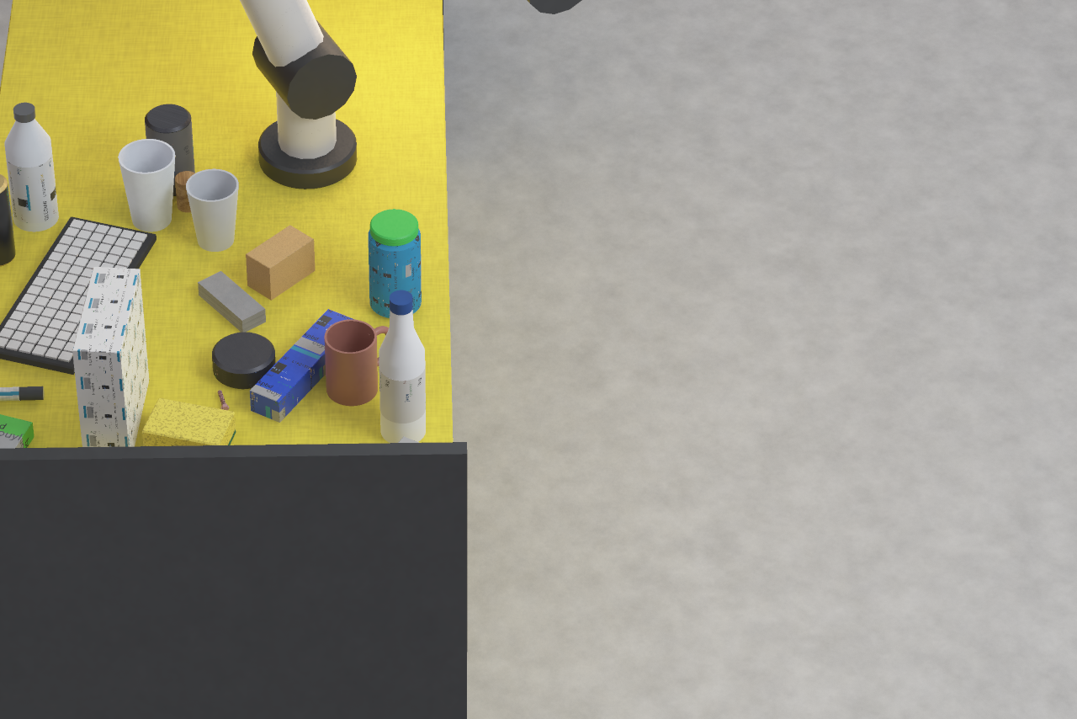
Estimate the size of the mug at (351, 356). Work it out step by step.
Physical size ≈ 11.3 cm
Edges: (343, 404), (358, 320)
Size in the image = √((358 - 343)² + (404 - 320)²) = 85 px
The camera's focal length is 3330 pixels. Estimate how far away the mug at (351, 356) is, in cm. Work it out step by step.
Distance = focal length · physical size / size in the image = 3330 · 11.3 / 85 = 442.7 cm
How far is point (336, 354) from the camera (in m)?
4.392
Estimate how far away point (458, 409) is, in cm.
566.3
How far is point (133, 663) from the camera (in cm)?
401.1
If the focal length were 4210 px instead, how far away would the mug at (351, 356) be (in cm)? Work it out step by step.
Distance = focal length · physical size / size in the image = 4210 · 11.3 / 85 = 559.7 cm
